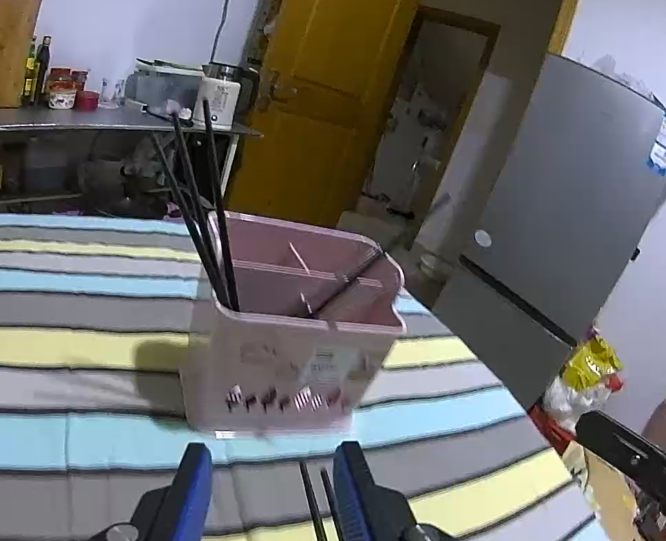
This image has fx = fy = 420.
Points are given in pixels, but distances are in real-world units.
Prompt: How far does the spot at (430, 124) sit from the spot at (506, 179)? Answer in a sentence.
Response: The distance is about 10.5 ft.

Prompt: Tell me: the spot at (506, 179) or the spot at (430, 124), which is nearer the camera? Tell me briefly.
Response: Going with the spot at (506, 179).

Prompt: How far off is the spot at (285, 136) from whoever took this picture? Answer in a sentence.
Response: That's 5.9 ft.

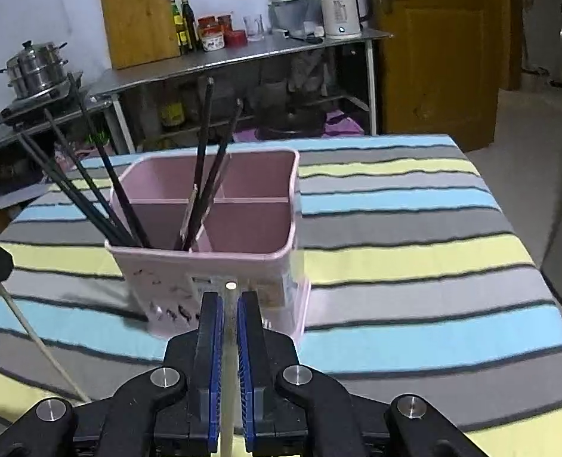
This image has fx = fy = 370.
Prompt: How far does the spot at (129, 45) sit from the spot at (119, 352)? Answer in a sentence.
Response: The distance is about 4.9 ft.

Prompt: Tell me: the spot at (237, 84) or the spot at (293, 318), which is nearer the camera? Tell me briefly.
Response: Going with the spot at (293, 318).

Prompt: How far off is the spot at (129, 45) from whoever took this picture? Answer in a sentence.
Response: That's 4.5 ft.

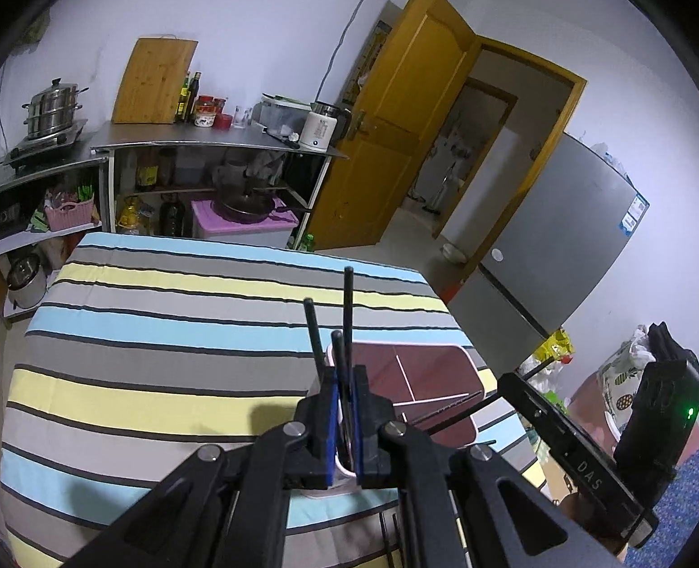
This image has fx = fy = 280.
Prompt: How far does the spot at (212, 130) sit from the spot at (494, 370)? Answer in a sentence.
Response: The distance is about 5.7 ft.

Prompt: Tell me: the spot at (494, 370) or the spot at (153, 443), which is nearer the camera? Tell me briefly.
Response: Going with the spot at (153, 443).

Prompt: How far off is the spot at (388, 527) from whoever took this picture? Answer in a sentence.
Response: That's 0.7 ft.

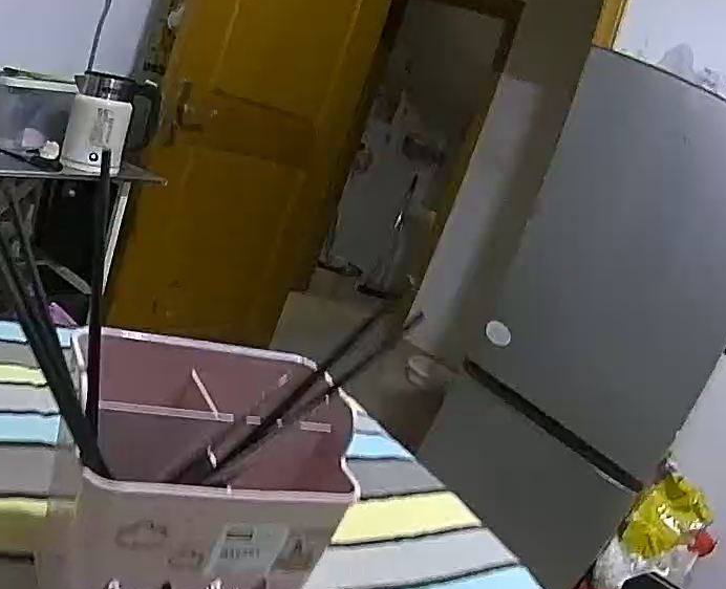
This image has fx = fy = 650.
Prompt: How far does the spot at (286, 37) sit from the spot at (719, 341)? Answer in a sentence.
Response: The distance is about 4.6 ft.

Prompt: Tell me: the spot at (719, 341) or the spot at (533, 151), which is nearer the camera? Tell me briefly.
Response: Going with the spot at (719, 341).

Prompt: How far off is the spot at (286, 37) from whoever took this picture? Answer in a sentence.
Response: That's 6.1 ft.

